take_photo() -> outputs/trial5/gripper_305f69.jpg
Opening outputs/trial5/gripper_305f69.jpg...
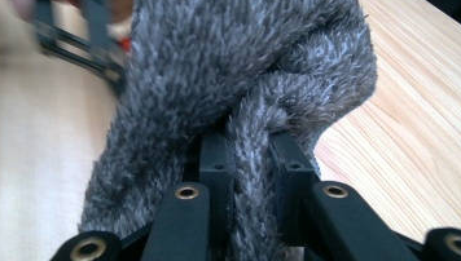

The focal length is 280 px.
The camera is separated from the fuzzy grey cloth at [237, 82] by 8 centimetres.
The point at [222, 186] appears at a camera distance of 8 centimetres.
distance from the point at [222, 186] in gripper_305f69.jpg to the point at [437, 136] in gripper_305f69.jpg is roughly 28 centimetres
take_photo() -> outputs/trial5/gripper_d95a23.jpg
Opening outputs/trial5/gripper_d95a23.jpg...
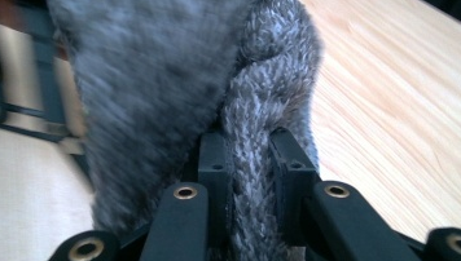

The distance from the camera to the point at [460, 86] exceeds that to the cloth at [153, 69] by 24 centimetres.
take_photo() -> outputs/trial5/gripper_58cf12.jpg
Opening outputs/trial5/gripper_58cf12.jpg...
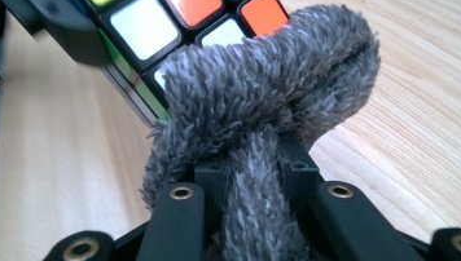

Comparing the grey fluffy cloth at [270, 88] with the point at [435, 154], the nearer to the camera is the grey fluffy cloth at [270, 88].
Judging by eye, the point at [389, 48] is 29 centimetres from the camera.
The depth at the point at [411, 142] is 21 centimetres.
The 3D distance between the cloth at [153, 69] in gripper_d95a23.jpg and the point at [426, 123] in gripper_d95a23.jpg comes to 29 centimetres.
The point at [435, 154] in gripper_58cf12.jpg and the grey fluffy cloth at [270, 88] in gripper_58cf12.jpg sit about 19 centimetres from each other.
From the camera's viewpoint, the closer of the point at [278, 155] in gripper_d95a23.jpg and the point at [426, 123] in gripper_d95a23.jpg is the point at [278, 155] in gripper_d95a23.jpg.
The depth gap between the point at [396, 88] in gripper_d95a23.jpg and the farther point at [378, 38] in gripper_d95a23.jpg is 6 centimetres.
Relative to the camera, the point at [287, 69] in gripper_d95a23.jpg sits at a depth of 9 centimetres.
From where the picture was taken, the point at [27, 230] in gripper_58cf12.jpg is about 17 centimetres away.
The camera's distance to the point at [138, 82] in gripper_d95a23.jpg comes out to 8 centimetres.
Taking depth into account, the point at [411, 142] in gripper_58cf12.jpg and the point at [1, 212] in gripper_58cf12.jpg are 29 centimetres apart.
